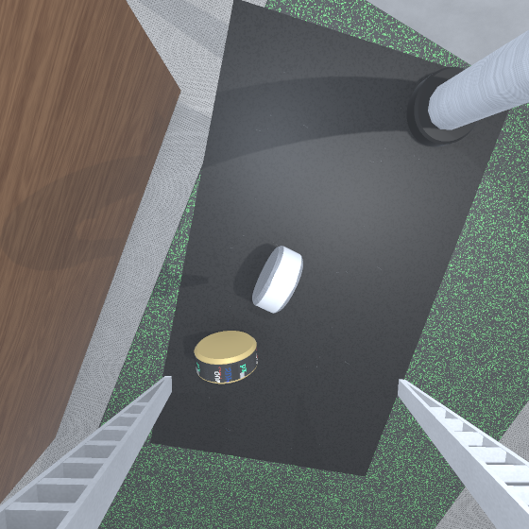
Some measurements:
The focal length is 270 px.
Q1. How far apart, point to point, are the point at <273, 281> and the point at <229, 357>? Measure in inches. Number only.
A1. 4

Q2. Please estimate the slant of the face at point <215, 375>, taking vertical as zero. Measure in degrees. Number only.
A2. 76

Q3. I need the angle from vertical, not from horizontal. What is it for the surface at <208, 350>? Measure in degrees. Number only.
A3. 0

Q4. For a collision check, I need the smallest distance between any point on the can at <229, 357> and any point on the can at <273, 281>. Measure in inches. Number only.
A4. 2

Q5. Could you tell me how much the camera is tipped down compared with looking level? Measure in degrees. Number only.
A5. 77

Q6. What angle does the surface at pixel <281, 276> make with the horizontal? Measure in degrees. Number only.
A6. 19

